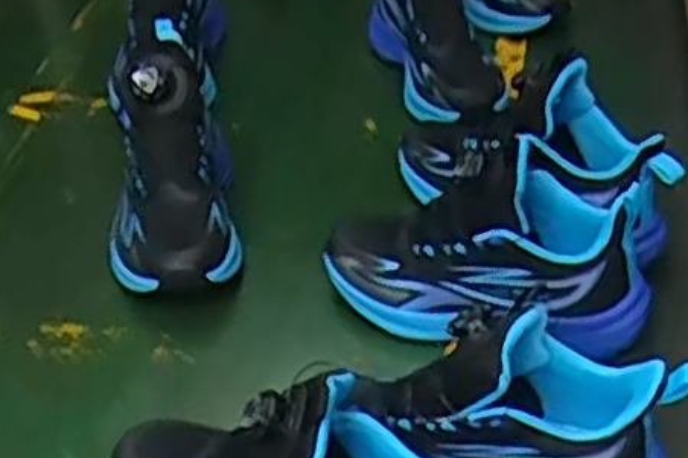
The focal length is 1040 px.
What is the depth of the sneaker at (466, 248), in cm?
69.0
